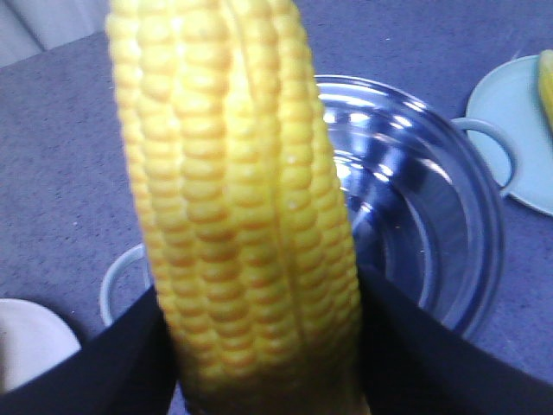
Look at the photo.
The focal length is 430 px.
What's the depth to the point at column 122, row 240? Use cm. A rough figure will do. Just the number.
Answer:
44
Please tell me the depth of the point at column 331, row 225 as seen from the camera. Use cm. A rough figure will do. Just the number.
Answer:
9
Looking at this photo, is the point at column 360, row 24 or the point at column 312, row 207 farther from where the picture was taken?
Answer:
point at column 360, row 24
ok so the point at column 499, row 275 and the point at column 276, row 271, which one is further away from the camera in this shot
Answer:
point at column 499, row 275
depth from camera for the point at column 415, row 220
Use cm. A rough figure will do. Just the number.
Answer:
34
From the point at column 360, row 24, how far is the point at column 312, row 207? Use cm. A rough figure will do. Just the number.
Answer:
51
